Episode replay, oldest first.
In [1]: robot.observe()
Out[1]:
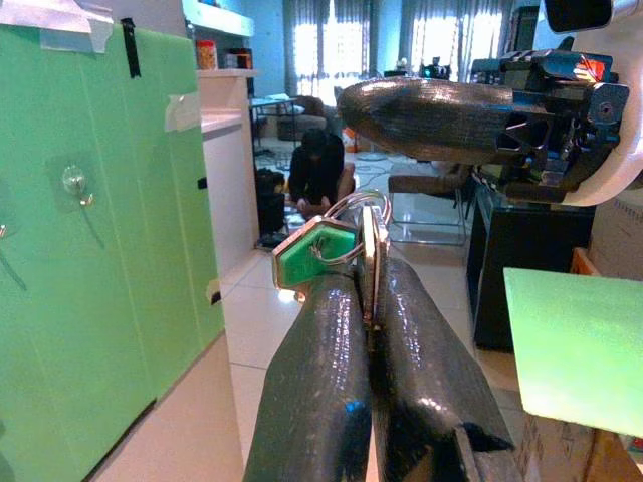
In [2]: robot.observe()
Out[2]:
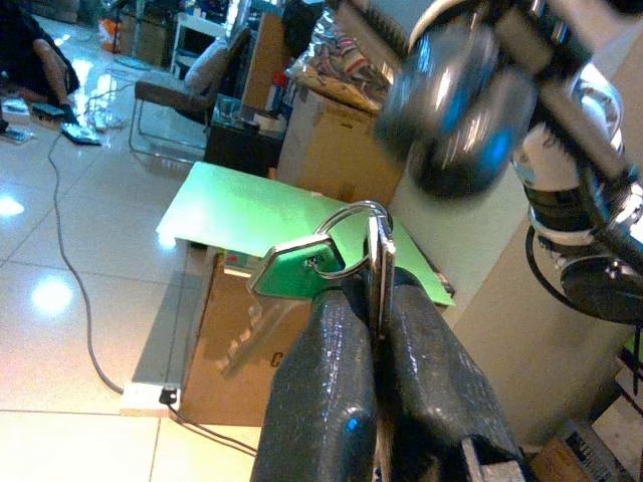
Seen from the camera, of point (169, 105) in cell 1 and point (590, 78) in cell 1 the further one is point (169, 105) in cell 1.
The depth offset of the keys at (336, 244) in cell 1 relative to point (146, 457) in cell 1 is -40.9 cm.
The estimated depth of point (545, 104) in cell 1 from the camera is 14.5 cm.
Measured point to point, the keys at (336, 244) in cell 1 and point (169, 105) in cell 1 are 46.7 cm apart.
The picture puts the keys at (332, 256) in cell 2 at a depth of 10.2 cm.
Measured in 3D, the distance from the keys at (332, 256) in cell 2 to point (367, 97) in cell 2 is 110.6 cm.
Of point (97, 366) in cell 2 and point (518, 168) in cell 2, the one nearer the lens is point (518, 168) in cell 2.
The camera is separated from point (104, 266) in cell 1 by 40.1 cm.
